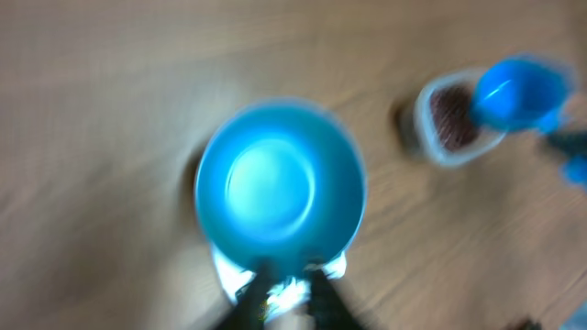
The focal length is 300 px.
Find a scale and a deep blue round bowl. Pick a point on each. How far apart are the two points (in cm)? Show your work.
Scale: at (288, 292), depth ≈ 36.1 cm
Deep blue round bowl: at (282, 177), depth ≈ 34.6 cm
Difference in the image plane ≈ 14.1 cm
Depth difference = 36.1 − 34.6 = 1.5 cm
Distance = √(difference in the image plane² + depth difference²) = √(14.1² + 1.5²) = 14.2 cm
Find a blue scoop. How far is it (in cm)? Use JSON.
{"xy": [525, 87], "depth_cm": 37.9}
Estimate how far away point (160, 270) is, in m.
0.322
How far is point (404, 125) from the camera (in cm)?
44.1
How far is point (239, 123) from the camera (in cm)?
27.8
